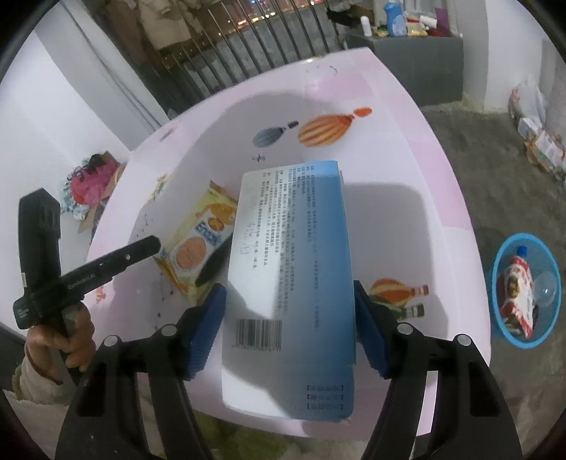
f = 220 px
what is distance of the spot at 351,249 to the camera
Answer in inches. approximately 5.6 inches
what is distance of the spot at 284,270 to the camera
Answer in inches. approximately 4.2 inches
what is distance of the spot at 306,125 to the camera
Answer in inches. approximately 9.1 inches
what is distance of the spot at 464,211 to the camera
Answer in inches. approximately 4.8 inches
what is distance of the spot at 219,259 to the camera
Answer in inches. approximately 6.5 inches
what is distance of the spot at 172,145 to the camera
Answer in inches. approximately 14.7 inches
